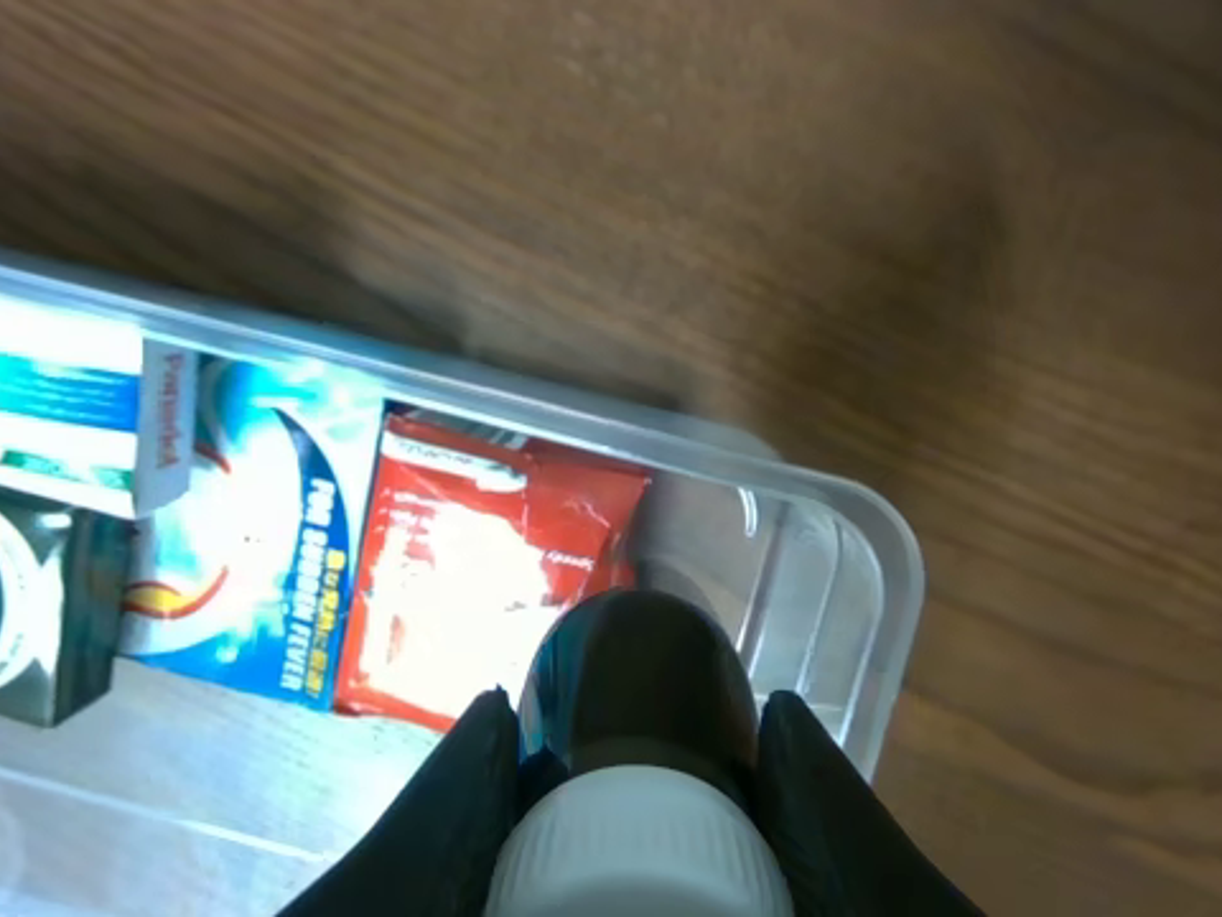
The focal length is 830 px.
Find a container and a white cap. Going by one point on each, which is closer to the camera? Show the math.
Container: pixel (176, 806), depth ≈ 27.7 cm
White cap: pixel (635, 844), depth ≈ 7.1 cm
Comparison: 7.1 < 27.7
Closer: white cap
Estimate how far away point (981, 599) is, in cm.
24.9
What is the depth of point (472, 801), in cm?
6.8
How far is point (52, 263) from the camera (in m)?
0.247
